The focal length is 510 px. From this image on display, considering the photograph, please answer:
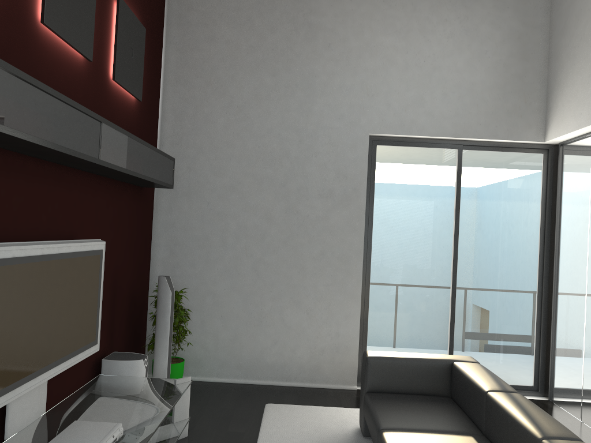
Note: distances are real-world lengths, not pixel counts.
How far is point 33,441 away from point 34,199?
53.1 inches

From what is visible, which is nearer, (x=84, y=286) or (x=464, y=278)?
(x=84, y=286)

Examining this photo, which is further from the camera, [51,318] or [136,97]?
[136,97]

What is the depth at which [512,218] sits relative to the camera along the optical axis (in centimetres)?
552

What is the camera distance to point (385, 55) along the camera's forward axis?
214 inches

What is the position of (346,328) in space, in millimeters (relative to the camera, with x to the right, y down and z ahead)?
(532, 1128, 5393)

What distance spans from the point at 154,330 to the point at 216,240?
3.63 ft

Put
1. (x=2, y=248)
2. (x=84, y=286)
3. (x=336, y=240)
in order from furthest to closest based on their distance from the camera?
(x=336, y=240) → (x=84, y=286) → (x=2, y=248)

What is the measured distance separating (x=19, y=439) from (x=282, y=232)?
3167 mm

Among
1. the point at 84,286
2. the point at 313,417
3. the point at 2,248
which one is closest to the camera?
the point at 2,248

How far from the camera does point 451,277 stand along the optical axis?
5.49 m

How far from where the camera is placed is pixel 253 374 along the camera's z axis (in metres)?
5.40

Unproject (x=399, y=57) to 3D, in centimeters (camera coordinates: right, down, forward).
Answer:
(111, -175, 544)

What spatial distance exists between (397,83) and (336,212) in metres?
1.51

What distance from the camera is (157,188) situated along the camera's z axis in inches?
215

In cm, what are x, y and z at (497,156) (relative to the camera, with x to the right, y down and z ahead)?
(219, -71, 553)

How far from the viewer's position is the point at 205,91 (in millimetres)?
5464

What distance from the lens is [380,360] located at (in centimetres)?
407

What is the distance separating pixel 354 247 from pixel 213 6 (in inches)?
117

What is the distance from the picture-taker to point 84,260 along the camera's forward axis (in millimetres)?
3318

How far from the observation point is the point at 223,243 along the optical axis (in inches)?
214

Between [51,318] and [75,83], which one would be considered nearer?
[51,318]

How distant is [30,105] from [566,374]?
515 centimetres
